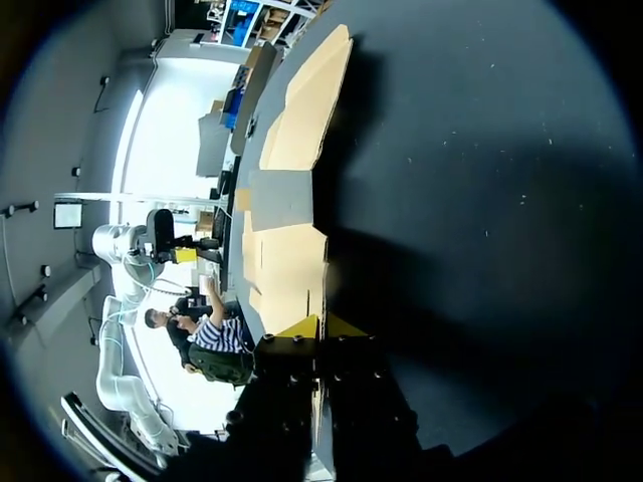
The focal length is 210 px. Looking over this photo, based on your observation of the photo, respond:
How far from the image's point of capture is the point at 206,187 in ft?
9.09

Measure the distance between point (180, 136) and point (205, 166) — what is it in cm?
75.3

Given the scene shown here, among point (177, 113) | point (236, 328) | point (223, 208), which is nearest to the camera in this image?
point (223, 208)

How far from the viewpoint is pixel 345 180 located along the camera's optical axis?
155mm

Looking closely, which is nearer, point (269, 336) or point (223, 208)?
point (269, 336)

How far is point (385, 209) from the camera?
11.9 cm

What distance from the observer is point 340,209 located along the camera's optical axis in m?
0.16

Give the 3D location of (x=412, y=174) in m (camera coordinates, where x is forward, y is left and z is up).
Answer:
(0.102, -0.047, 0.036)

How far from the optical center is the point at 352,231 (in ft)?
0.47

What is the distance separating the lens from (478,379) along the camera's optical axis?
58mm

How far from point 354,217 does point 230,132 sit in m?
2.85

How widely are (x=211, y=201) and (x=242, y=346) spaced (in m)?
1.16

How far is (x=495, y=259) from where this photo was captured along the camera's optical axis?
6.3cm

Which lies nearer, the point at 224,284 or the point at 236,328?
the point at 224,284

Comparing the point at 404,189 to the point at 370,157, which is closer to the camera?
the point at 404,189

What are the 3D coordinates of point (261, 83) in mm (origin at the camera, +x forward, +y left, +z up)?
(1551, 595, 1509)

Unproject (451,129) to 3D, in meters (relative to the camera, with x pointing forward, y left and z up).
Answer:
(0.079, -0.063, 0.055)

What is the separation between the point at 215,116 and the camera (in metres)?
2.41

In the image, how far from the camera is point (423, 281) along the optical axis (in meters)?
0.09

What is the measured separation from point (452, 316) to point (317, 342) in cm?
6.0

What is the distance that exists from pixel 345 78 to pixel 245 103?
1824 mm

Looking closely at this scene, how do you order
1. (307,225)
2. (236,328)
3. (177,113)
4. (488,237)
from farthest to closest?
(177,113)
(236,328)
(307,225)
(488,237)

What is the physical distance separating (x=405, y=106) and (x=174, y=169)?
3495 mm
